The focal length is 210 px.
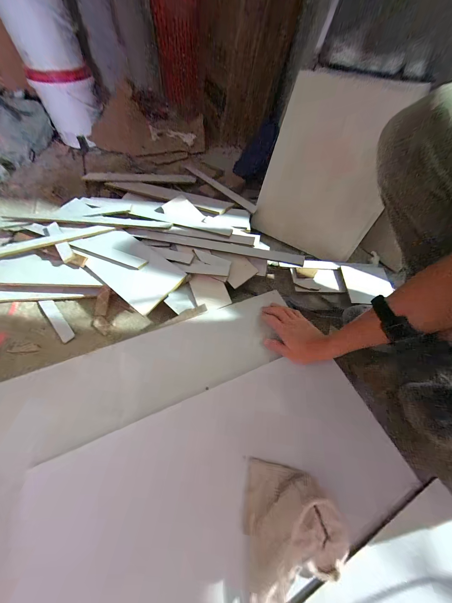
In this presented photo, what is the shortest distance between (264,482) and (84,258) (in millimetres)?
669

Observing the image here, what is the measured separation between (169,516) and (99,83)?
6.477 feet

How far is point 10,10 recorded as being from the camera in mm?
842

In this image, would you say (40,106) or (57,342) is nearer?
(57,342)

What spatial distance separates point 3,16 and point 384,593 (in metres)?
2.015

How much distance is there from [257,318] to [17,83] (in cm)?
168.0

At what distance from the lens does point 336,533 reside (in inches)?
11.02

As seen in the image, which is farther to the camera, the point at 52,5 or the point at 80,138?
the point at 80,138

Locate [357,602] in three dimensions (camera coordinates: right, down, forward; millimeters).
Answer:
(170, 389, 268)

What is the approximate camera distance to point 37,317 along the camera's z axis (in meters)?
0.569

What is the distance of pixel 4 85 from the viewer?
1.039 m

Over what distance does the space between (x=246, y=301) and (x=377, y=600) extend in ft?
1.647

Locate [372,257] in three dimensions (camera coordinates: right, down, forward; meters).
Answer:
(0.496, -0.150, 0.702)

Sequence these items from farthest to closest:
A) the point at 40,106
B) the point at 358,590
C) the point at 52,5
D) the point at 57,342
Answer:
the point at 40,106 > the point at 52,5 > the point at 57,342 > the point at 358,590

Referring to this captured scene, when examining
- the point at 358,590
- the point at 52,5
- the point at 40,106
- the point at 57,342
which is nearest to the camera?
the point at 358,590

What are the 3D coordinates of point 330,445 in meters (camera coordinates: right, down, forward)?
(0.191, 0.265, 0.380)

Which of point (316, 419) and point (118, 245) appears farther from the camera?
point (118, 245)

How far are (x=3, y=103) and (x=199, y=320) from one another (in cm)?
160.9

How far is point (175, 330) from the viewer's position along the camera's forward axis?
19.33 inches

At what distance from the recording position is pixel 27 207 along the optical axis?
0.864m

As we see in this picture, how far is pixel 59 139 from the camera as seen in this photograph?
1.201 m

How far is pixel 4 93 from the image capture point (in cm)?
105.0

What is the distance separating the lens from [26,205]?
0.879m
